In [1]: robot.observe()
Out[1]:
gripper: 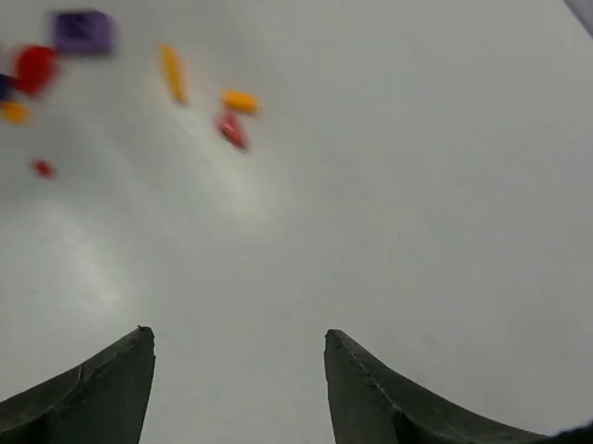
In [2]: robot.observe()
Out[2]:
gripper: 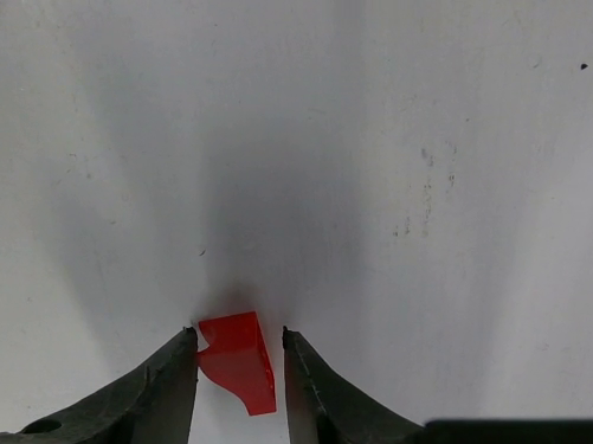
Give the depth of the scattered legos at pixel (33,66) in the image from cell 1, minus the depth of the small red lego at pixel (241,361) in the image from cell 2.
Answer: 0.307 meters
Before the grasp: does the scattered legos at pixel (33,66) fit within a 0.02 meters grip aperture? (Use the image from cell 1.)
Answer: No
